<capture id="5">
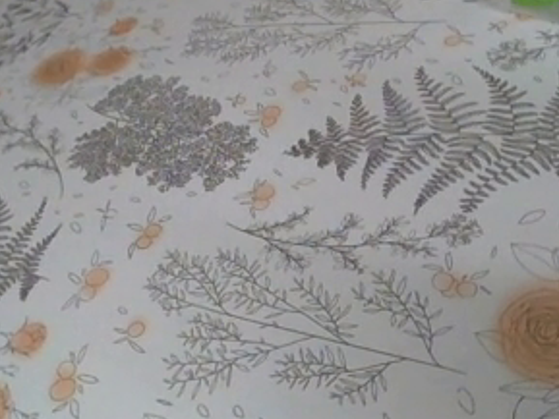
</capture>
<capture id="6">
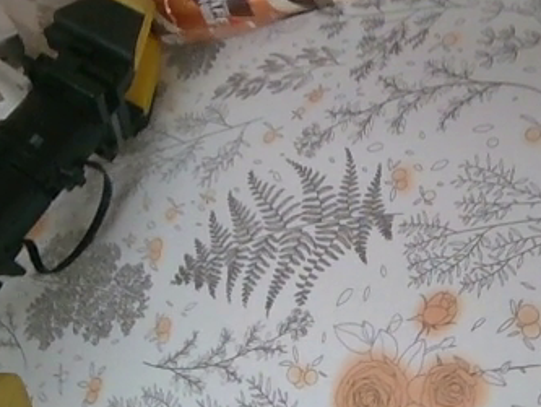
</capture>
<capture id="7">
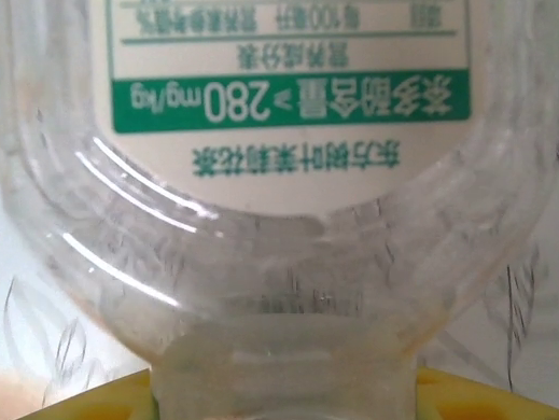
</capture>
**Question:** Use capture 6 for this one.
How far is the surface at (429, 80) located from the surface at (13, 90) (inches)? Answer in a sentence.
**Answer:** It comes to 10.8 inches.

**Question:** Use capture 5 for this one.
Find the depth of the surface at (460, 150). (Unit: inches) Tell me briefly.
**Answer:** 14.7 inches.

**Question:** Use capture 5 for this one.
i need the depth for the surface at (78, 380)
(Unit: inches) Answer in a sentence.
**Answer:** It's about 13.6 inches away.

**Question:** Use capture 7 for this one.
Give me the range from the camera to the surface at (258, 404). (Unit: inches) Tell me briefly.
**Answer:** Estimated at 2.4 inches.

